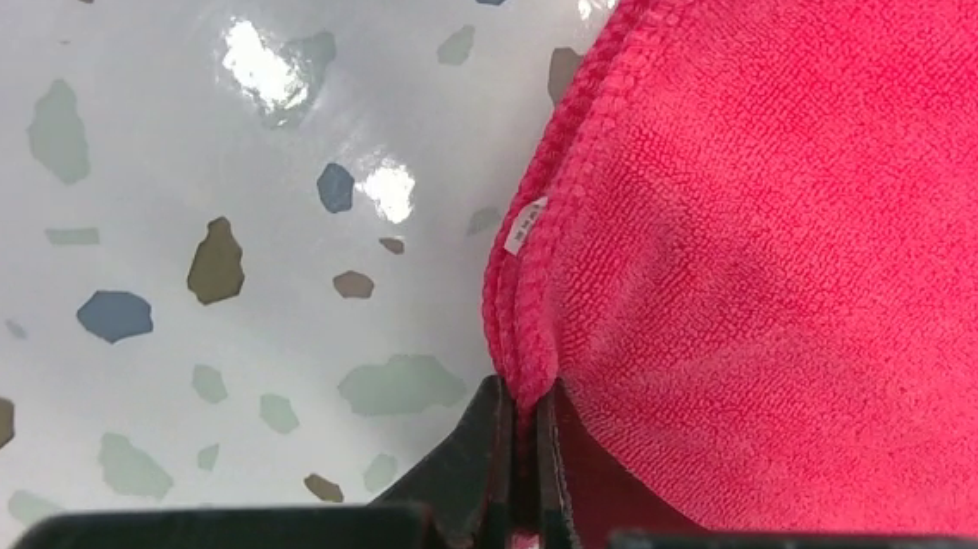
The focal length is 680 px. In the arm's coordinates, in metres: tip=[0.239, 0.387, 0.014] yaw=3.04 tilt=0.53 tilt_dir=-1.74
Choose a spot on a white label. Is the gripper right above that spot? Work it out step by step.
White label: at (524, 224)
Going straight down, the gripper lands at: (525, 391)
Offset right in the image ≈ -0.001 m
Offset up in the image ≈ 0.040 m
Image right, in the arm's axes = (cos(yaw), sin(yaw)) = (cos(3.04), sin(3.04)) = (-0.995, 0.101)
Image up, in the arm's axes = (-sin(yaw), cos(yaw)) = (-0.101, -0.995)
Move = offset right · image right + offset up · image up = -0.001 · (-0.995, 0.101) + 0.040 · (-0.101, -0.995) = (-0.003, -0.040) m
Target = tip + move = (0.239, 0.387) + (-0.003, -0.040) = (0.236, 0.347) m
Distance to move = √((-0.003)² + (-0.040)²) = 0.040 m
Lined up (within 0.02 m)? 0.040 ≥ 0.02, so no
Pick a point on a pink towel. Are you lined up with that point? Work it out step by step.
Pink towel: at (787, 276)
Going straight down, the gripper lands at: (525, 391)
Offset right in the image ≈ 0.052 m
Offset up in the image ≈ 0.028 m
Image right, in the arm's axes = (cos(yaw), sin(yaw)) = (cos(3.04), sin(3.04)) = (-0.995, 0.101)
Image up, in the arm's axes = (-sin(yaw), cos(yaw)) = (-0.101, -0.995)
Move = offset right · image right + offset up · image up = 0.052 · (-0.995, 0.101) + 0.028 · (-0.101, -0.995) = (-0.055, -0.023) m
Target = tip + move = (0.239, 0.387) + (-0.055, -0.023) = (0.184, 0.364) m
Distance to move = √((-0.055)² + (-0.023)²) = 0.060 m
Lined up (within 0.02 m)? 0.060 ≥ 0.02, so no
